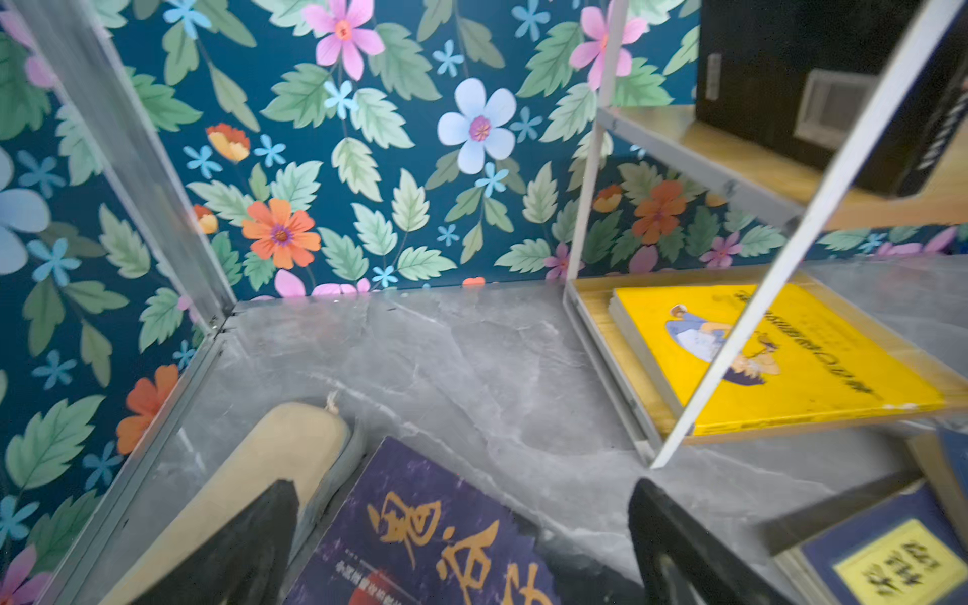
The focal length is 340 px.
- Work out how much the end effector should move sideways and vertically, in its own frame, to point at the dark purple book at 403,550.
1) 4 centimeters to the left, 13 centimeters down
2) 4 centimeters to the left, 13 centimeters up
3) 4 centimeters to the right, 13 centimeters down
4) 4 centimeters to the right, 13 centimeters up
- 1
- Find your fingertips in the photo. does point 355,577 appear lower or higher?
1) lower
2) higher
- 1
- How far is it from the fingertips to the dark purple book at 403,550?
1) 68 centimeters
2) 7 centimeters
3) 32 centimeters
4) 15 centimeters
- 4
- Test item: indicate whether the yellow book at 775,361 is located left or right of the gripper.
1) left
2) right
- 2
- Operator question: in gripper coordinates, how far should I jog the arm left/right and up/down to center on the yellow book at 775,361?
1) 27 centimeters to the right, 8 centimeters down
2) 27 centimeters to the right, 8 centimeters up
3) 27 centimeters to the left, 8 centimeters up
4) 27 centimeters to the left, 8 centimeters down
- 1
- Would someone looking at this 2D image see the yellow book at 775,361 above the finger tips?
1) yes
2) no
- 1
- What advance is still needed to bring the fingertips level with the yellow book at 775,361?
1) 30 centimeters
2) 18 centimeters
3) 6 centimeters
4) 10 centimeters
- 2
